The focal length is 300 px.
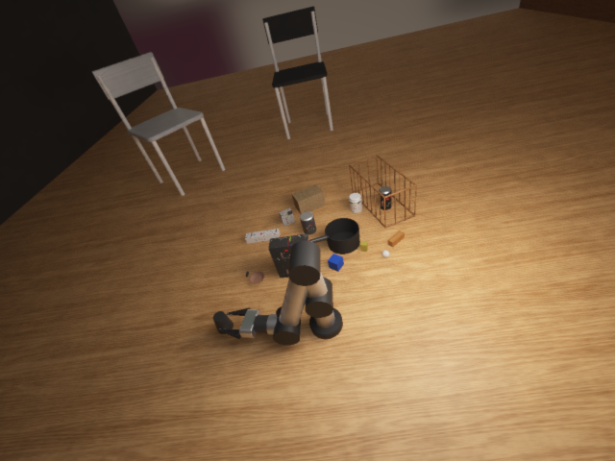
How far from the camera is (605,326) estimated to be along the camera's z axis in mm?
1009

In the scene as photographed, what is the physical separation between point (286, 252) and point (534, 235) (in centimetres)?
110.7

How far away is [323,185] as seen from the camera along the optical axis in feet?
6.49

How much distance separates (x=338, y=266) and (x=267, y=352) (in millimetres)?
485

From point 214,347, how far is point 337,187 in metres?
1.17

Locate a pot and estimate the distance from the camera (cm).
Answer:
[341, 232], 159.8 cm

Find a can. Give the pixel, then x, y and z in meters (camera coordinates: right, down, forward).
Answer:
(307,223), at (0.003, -0.038, 1.581)

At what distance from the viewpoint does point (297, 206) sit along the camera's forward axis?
5.840ft

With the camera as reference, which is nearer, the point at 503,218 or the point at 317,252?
the point at 317,252

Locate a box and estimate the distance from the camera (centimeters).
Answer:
(261,235), 165.1 centimeters

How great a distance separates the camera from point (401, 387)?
98.8 centimetres

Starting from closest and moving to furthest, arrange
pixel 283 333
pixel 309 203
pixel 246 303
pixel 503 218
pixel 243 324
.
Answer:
pixel 283 333, pixel 243 324, pixel 246 303, pixel 503 218, pixel 309 203

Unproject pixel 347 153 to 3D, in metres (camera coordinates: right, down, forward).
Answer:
(0.297, -0.576, 2.248)

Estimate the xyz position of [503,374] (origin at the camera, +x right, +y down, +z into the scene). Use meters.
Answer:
(0.623, 0.458, 0.961)

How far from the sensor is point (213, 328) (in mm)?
1302

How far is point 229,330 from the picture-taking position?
1.18 m

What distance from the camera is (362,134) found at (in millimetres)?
2426

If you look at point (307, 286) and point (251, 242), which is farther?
point (251, 242)

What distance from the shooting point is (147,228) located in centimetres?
200.6

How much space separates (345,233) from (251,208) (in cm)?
68.1
